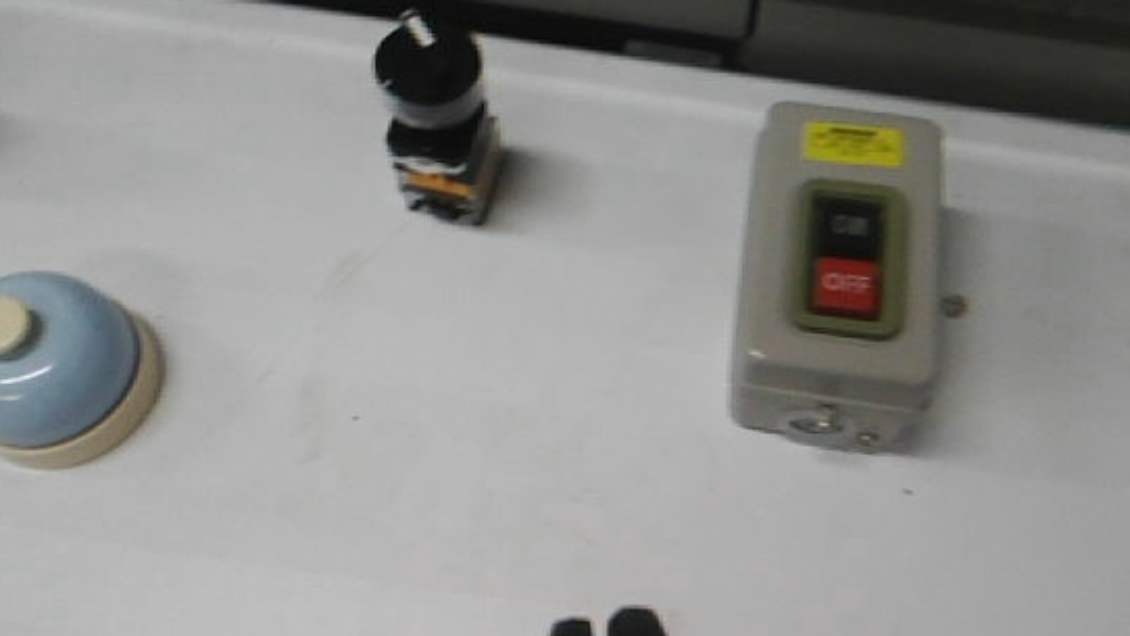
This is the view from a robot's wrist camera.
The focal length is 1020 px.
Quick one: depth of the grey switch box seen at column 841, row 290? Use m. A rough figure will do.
0.31 meters
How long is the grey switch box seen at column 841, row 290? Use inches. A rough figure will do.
4 inches
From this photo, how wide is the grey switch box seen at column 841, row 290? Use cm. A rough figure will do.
6 centimeters
